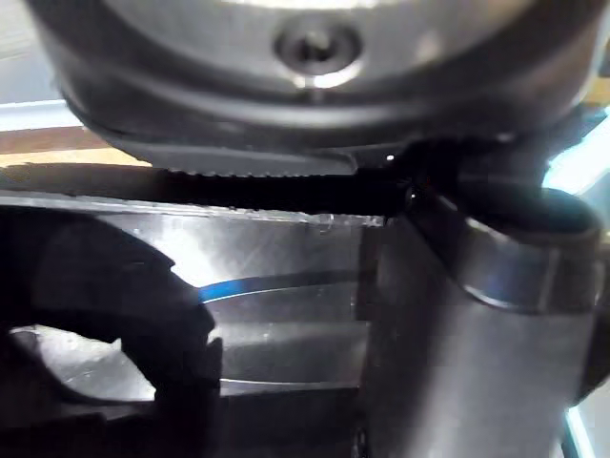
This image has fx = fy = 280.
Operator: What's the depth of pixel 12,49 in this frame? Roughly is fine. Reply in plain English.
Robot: 13 cm or so.
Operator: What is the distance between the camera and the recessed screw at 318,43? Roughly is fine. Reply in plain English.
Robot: Maybe 4 cm.
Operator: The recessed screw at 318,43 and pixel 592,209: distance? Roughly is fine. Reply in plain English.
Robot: Looks like 5 cm.
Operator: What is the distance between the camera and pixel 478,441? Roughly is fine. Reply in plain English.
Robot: Its depth is about 5 cm.
